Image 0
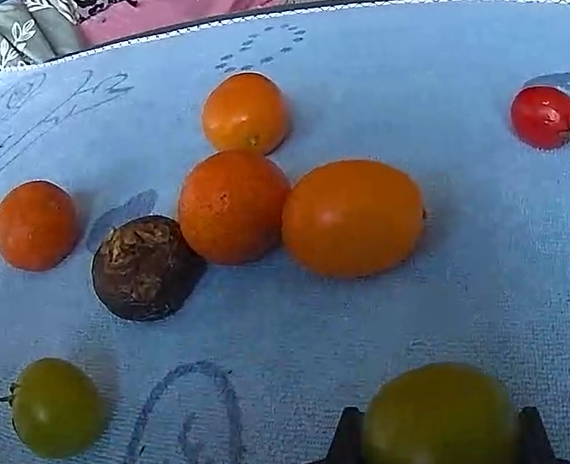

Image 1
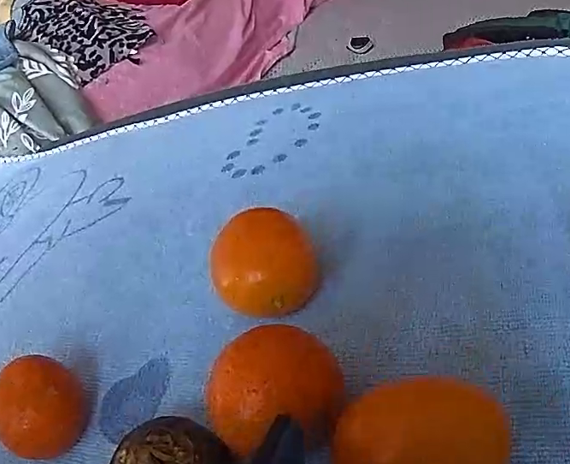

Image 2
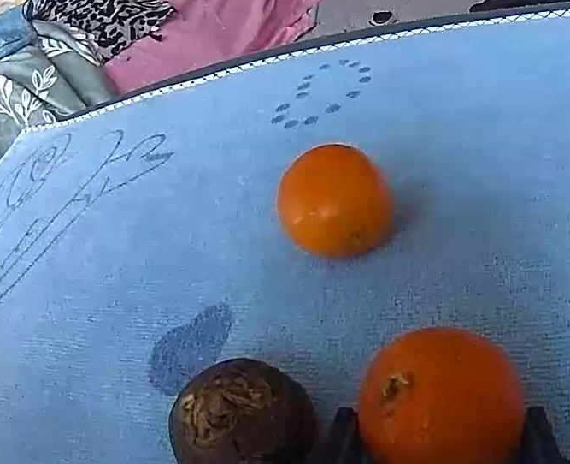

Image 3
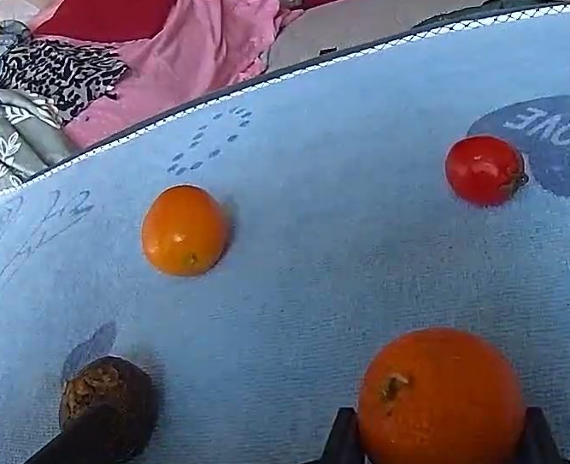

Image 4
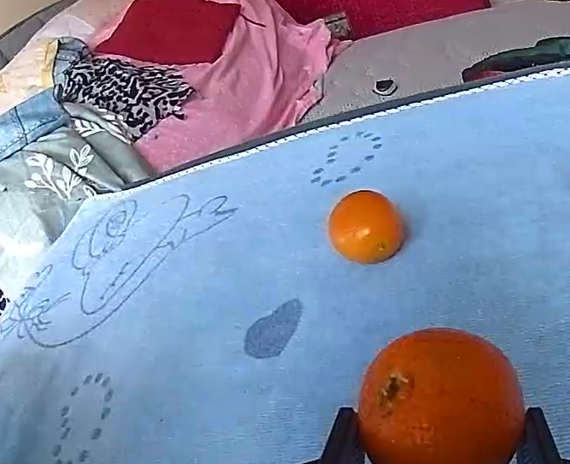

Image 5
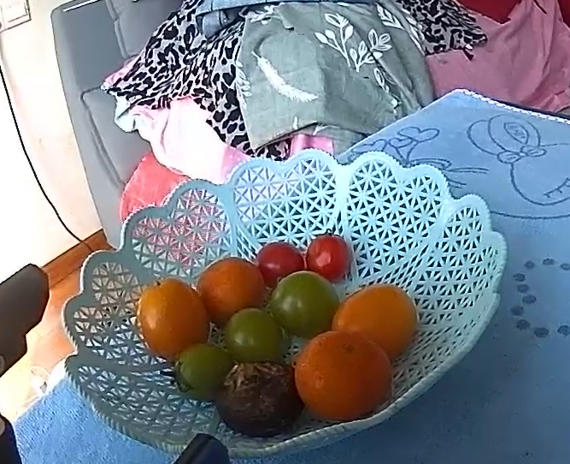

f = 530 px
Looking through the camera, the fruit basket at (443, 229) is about 0.273 m away.
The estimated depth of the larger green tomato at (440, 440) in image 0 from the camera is 0.089 m.
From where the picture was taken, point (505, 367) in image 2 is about 0.102 m away.
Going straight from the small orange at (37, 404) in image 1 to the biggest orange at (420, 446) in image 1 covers 0.133 m.
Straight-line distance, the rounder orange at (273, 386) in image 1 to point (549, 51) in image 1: 0.274 m.
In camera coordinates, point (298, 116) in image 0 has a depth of 0.247 m.
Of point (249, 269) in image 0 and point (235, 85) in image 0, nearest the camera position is point (249, 269) in image 0.
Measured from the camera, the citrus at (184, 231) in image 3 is 0.207 m away.
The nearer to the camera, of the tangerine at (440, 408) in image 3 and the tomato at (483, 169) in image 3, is the tangerine.
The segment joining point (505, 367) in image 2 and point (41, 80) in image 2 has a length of 0.979 m.
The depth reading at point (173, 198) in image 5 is 0.323 m.
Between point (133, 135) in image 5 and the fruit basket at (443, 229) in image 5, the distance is 1.384 m.
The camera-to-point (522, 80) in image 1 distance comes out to 0.264 m.
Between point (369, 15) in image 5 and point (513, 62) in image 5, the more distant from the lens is point (513, 62) in image 5.
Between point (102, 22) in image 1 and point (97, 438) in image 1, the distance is 1.205 m.
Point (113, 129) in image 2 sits 0.354 m from the camera.
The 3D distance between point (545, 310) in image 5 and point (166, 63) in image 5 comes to 1.360 m.
